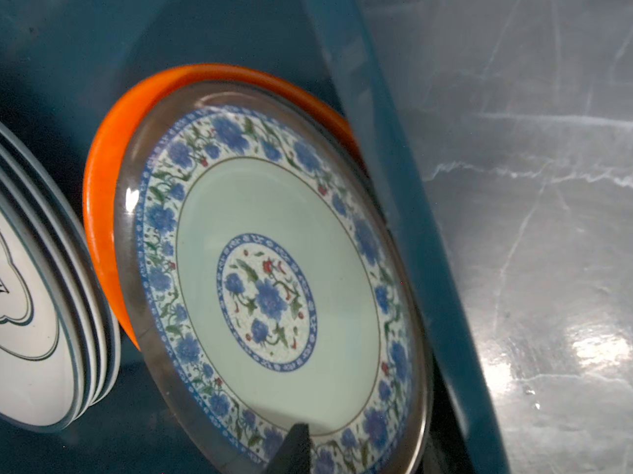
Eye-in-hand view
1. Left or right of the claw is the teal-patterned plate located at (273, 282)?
left
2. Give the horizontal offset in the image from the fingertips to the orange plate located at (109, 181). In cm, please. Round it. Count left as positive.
10
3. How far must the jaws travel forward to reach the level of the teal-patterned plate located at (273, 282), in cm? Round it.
5
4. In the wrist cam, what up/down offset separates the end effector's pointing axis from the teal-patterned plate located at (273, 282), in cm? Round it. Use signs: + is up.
2
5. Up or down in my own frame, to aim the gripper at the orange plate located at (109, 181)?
up
